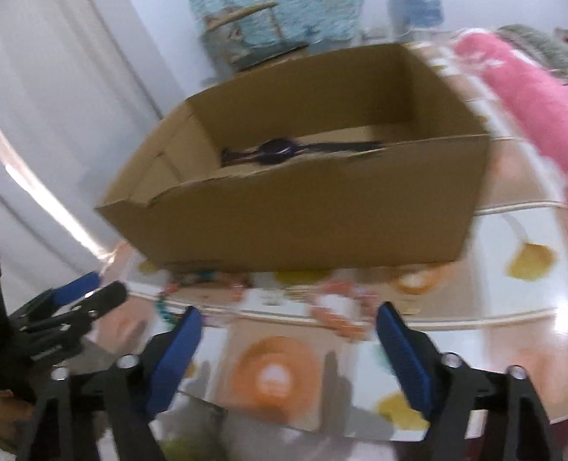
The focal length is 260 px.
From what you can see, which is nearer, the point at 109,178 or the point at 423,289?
the point at 423,289

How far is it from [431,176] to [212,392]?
21.7 centimetres

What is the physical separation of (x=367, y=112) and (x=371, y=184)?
0.22 metres

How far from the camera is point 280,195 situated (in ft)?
0.51

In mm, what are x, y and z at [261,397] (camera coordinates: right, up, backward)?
(-17, -121, -163)

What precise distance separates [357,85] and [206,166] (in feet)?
0.80

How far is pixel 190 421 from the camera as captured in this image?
0.16 meters

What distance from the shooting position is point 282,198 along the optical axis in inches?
6.22

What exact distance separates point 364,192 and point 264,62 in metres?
1.25

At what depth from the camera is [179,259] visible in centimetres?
24.5

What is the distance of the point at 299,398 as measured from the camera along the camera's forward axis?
15.6 cm

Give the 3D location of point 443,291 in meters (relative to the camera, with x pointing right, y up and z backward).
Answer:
(0.118, -0.044, -0.165)

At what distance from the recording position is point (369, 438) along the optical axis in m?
0.12

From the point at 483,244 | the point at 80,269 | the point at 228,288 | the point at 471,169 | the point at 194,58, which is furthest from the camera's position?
the point at 194,58

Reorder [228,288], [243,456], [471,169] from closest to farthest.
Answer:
[471,169]
[243,456]
[228,288]

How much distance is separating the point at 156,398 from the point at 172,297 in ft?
0.68

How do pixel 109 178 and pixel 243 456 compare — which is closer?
pixel 243 456

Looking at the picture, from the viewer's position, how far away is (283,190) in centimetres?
15.3

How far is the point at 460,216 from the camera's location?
13.8 centimetres

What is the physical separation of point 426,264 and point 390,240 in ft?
0.15

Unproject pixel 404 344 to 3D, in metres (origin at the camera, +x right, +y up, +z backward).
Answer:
(0.043, -0.040, -0.080)

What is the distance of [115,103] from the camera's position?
3.923 feet

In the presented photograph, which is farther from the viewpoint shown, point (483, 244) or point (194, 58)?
point (194, 58)
